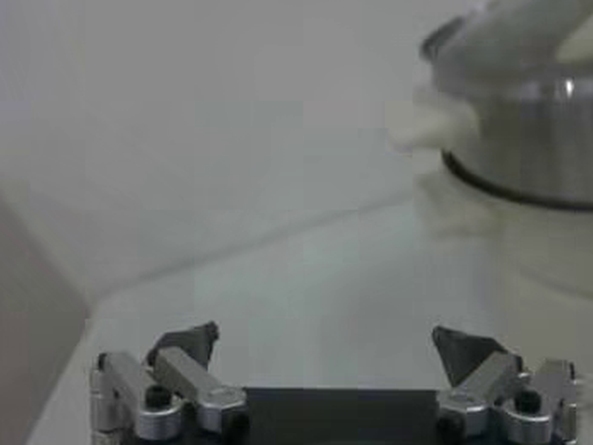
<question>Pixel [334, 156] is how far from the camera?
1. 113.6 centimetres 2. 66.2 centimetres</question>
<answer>2</answer>
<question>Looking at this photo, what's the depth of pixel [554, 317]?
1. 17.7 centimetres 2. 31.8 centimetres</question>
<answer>2</answer>
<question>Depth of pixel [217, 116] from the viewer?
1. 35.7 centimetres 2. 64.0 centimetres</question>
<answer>2</answer>
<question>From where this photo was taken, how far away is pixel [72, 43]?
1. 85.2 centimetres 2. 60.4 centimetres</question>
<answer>2</answer>
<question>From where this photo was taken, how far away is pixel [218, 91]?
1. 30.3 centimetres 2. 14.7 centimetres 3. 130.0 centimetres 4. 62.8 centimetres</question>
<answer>4</answer>
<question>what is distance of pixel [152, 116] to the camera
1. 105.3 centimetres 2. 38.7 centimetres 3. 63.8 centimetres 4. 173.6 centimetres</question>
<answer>3</answer>
